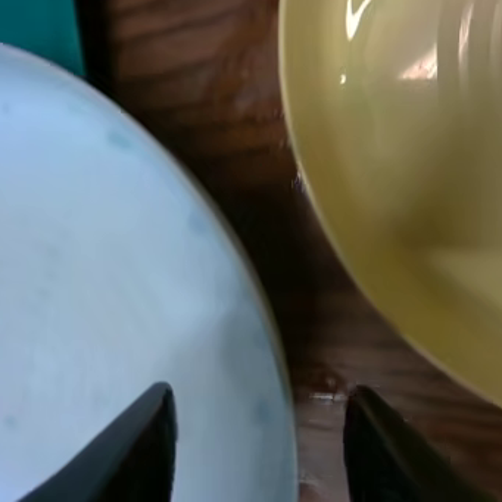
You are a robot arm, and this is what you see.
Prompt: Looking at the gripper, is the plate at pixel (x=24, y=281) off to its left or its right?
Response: Left.

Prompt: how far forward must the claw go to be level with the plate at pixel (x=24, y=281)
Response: 5.7 cm.

